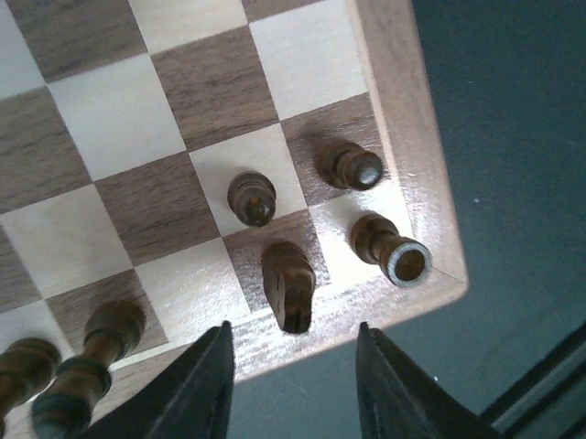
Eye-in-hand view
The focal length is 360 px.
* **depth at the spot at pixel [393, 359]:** 70 mm.
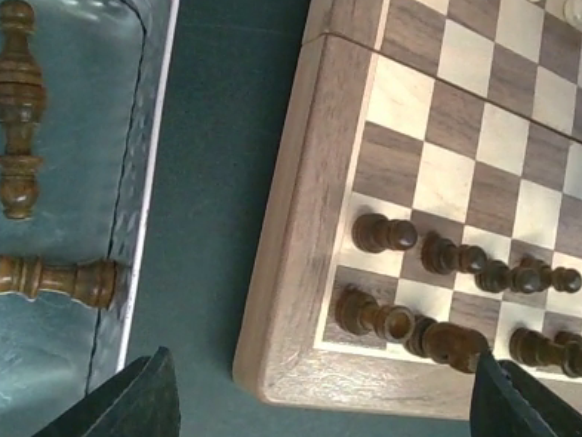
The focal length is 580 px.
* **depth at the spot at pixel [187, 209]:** 227 mm.
